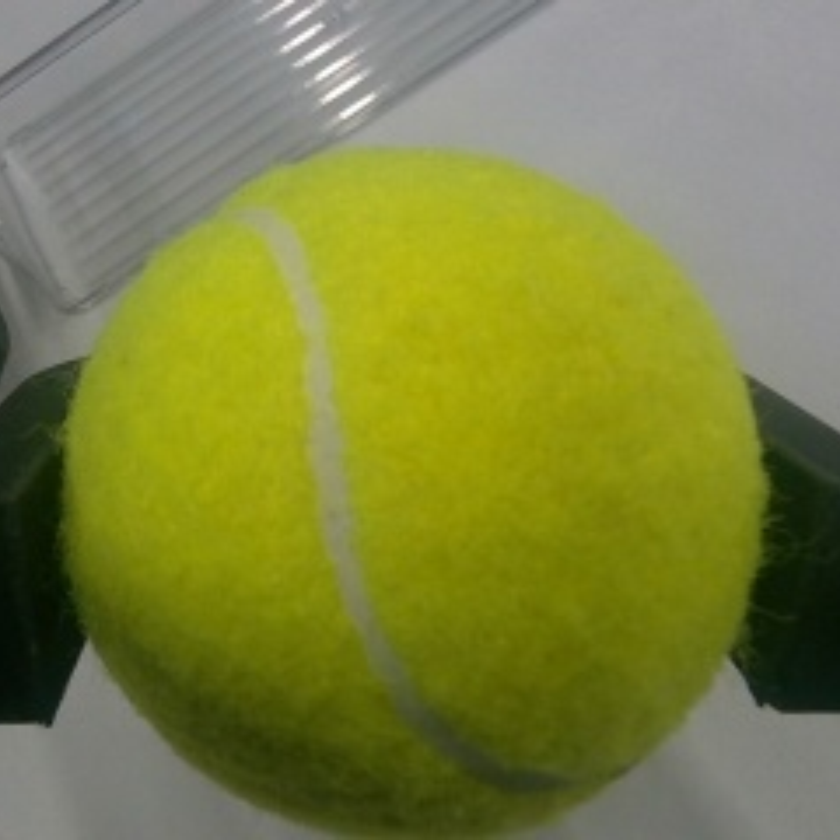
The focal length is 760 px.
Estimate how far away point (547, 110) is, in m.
0.215
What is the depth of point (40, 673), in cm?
7.6
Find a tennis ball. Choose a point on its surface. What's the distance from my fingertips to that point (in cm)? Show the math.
Where the fingertips would meet: pixel (383, 478), depth ≈ 11.2 cm
Tennis ball: pixel (414, 481), depth ≈ 5.7 cm
Ahead = object depth - fingertip depth = 5.7 - 11.2 = -5.5 cm
Right of the fingertips ≈ -0.2 cm
Down from the fingertips ≈ -0.4 cm
Straight-line distance = √(ahead² + right² + down²) = √((-5.5)² + (-0.2)² + (-0.4)²) = 5.5 cm
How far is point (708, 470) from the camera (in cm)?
6.4
